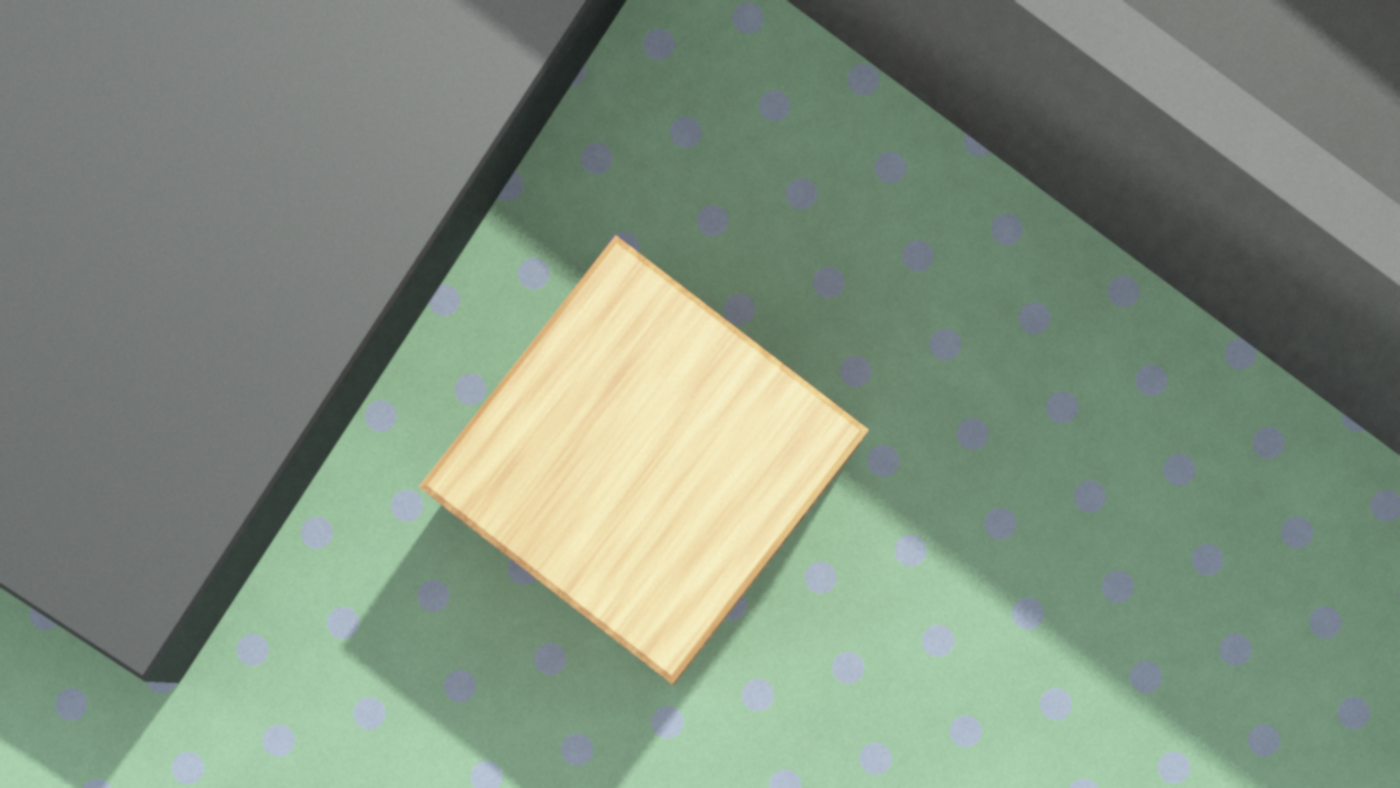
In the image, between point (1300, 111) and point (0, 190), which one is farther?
point (1300, 111)

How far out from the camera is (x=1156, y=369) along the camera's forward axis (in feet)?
2.182

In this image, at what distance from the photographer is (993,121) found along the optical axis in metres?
0.642

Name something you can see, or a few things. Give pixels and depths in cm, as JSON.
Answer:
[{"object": "cube", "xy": [644, 460], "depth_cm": 60.8}]

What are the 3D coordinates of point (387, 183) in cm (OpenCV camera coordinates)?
(-5.5, -3.7, 62.4)

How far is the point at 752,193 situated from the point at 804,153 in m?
0.013

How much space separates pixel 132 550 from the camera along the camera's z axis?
0.618 meters

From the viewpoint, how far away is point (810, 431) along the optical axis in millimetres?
608

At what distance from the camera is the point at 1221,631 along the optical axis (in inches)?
26.01

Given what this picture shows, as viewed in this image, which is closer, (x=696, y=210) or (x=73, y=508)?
(x=73, y=508)

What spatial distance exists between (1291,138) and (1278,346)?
0.352 ft

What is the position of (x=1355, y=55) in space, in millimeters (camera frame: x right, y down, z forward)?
(124, -64, 667)

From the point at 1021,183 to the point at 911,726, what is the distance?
0.344 ft

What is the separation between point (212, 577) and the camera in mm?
618

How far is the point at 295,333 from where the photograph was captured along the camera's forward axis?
2.039ft

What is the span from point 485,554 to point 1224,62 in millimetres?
168

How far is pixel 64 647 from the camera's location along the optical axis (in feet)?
2.165
